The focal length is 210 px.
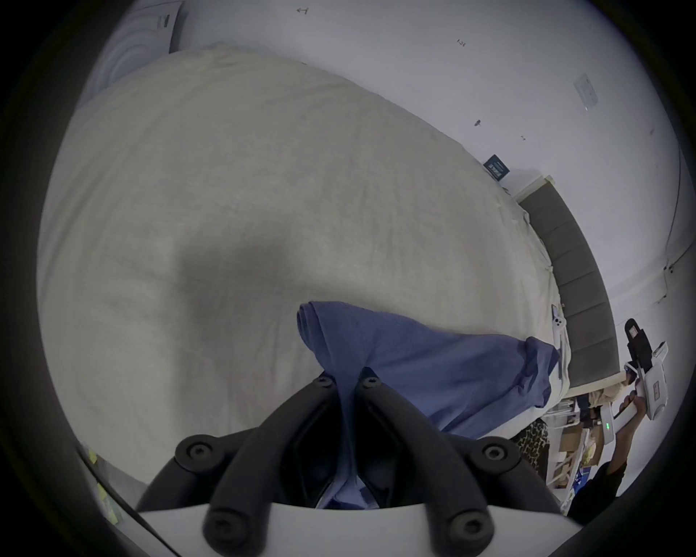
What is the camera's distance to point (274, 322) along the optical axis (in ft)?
0.552

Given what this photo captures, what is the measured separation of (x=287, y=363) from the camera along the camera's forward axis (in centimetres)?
16.1

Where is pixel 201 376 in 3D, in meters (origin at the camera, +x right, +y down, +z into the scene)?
(-0.118, 0.078, 0.125)

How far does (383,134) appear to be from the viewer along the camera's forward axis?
40.4cm

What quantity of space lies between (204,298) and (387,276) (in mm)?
195

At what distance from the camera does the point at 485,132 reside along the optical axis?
2.442ft

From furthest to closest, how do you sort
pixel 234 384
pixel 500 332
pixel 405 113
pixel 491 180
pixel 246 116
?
pixel 491 180 > pixel 405 113 > pixel 500 332 > pixel 246 116 > pixel 234 384

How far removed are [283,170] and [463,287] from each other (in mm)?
325

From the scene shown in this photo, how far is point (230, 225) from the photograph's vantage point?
0.179m

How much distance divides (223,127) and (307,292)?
28.4 cm

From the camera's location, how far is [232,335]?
14.9 cm

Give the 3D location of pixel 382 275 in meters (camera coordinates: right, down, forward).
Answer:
(0.040, -0.004, 0.238)

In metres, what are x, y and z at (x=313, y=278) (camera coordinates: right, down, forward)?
(-0.035, -0.001, 0.199)

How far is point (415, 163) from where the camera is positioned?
0.406 meters

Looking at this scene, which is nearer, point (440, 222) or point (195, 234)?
point (195, 234)

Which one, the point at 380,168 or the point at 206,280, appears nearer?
the point at 206,280

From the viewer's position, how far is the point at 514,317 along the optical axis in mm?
383

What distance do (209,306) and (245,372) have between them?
63 mm

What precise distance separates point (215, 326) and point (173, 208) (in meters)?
0.134

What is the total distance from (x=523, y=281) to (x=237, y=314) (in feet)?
2.379

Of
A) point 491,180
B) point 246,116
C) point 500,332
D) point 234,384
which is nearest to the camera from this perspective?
point 234,384

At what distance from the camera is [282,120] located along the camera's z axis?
0.890 ft
